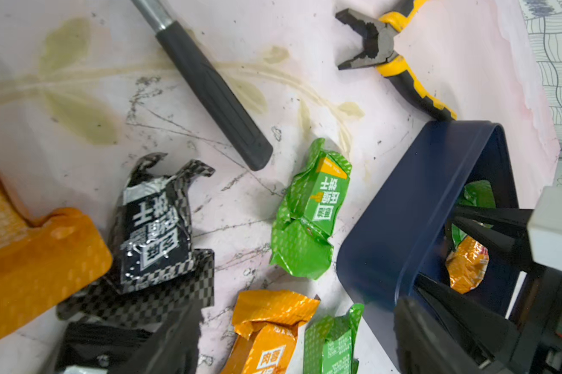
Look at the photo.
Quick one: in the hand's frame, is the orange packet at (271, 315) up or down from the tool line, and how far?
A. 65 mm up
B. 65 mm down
B

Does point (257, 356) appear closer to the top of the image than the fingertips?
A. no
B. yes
A

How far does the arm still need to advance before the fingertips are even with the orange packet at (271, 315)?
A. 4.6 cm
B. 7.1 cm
A

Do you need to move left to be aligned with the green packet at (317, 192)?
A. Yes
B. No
B

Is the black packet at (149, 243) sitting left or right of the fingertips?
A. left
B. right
A

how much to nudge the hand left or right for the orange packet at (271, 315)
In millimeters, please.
16 mm to the left

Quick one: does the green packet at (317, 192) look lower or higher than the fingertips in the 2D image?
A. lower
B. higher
B

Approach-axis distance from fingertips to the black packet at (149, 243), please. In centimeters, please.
2.9 cm

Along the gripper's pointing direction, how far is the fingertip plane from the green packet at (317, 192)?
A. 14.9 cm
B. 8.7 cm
B

